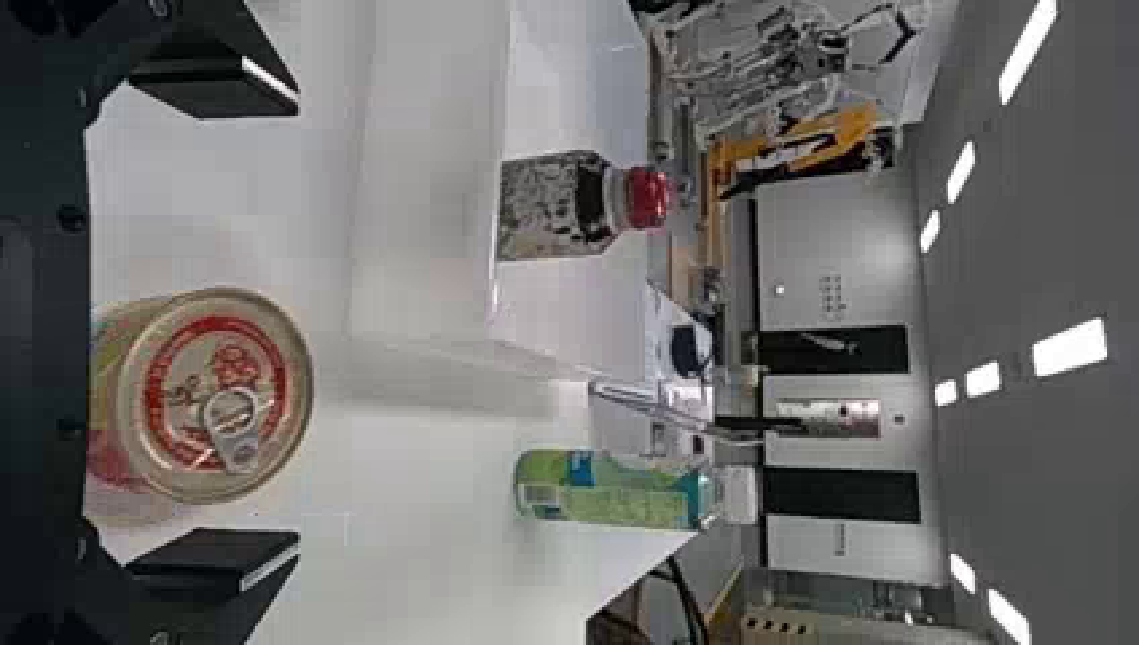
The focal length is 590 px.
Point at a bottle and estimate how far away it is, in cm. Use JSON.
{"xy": [576, 200], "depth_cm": 34.6}
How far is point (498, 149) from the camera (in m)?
0.272
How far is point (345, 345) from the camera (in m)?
0.301
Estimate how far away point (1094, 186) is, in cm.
353.1
